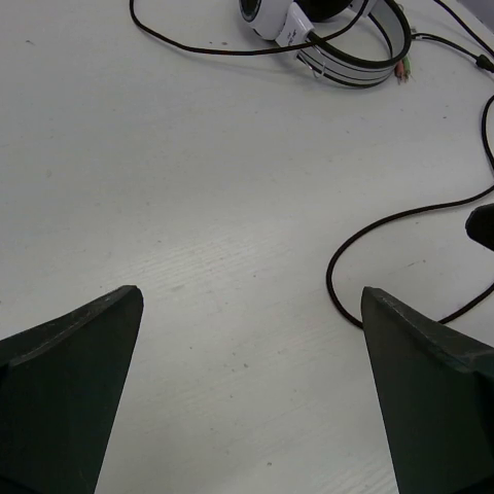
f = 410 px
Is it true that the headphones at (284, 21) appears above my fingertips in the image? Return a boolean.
True.
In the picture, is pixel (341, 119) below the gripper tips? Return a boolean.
False.
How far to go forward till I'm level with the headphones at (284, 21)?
Depth-wise, along the approach, the headphones at (284, 21) lies in front of the fingers by 37.6 cm.
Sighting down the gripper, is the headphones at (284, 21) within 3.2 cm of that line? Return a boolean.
false
